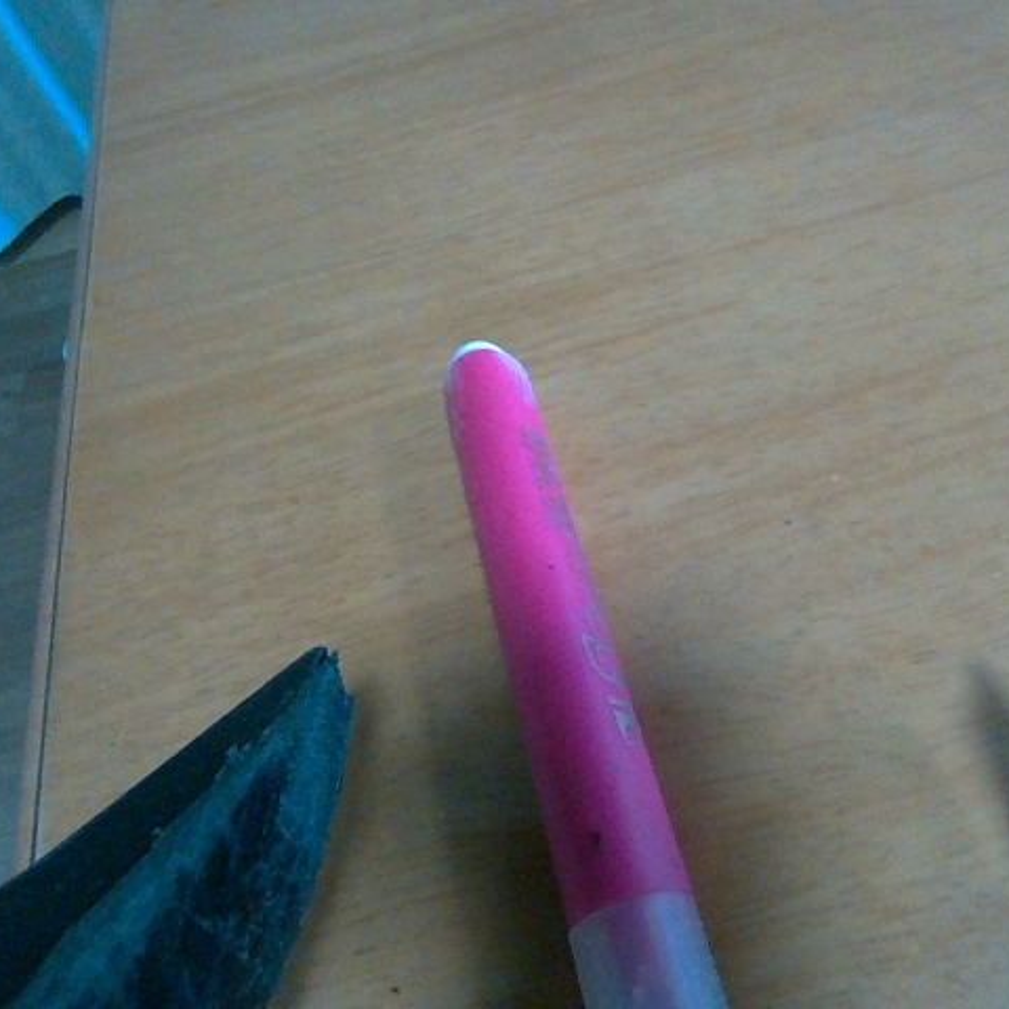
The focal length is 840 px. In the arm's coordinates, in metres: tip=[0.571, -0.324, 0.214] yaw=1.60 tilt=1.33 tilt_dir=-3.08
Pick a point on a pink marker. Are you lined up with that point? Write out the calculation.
Pink marker: at (637, 940)
Where the gripper would land if lowered straight down: (686, 758)
Offset right in the picture ~ -0.007 m
Offset up in the picture ~ -0.027 m
Picture right, in the arm's axes = (cos(yaw), sin(yaw)) = (cos(1.60), sin(1.60)) = (-0.029, 1.000)
Picture up, in the arm's axes = (-sin(yaw), cos(yaw)) = (-1.000, -0.029)
Move = offset right * picture right + offset up * picture up = -0.007 * (-0.029, 1.000) + (-0.027) * (-1.000, -0.029) = (0.027, -0.006) m
Goal = tip + move = (0.571, -0.324) + (0.027, -0.006) = (0.598, -0.330) m
Length of the move = sqrt(0.027**2 + (-0.006)**2) = 0.028 m
Lined up (within 0.02 m)? 0.028 >= 0.02, so no
